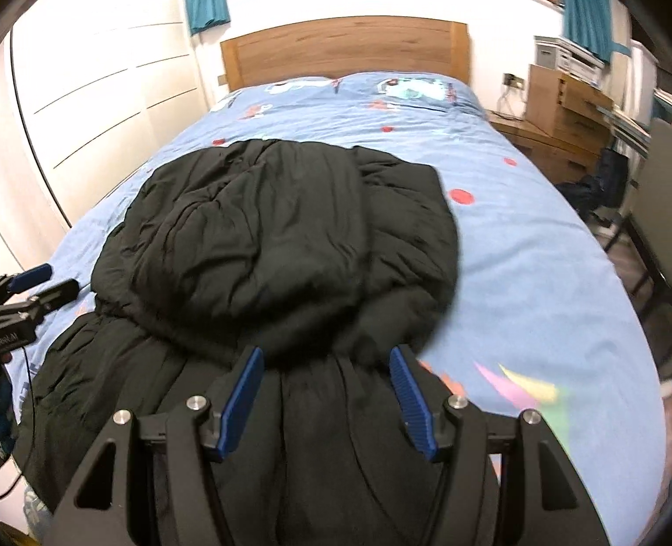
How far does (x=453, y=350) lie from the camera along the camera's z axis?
229 mm

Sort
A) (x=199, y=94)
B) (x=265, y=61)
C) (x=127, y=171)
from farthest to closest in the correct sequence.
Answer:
(x=199, y=94) > (x=265, y=61) > (x=127, y=171)

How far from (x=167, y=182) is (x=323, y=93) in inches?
39.21

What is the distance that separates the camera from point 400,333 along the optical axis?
0.613 feet

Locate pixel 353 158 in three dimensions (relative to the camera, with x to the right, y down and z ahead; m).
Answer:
(0.020, -0.128, 0.284)

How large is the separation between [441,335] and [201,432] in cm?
23.1

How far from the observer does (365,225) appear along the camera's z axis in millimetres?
236

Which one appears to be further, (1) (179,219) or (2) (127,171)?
(2) (127,171)

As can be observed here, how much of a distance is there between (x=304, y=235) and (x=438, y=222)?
134mm

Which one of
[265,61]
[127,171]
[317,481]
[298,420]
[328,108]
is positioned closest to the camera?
[317,481]

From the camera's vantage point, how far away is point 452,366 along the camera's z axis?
218 millimetres

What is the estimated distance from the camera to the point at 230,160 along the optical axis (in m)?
0.292

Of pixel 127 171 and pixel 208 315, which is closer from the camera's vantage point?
pixel 208 315

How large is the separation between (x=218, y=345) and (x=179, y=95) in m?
1.901

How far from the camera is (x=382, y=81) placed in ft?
3.339

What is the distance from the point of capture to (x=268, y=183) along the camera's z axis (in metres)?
0.239

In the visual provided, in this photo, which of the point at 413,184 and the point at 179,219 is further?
the point at 413,184

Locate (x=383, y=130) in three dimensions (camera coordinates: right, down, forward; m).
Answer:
(0.137, -0.403, 0.681)

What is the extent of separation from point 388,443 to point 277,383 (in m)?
0.090

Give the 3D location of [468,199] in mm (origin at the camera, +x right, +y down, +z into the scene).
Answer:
(226, -126, 409)

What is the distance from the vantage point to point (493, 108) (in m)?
1.273

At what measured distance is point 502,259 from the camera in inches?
12.05

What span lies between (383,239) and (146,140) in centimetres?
159.8
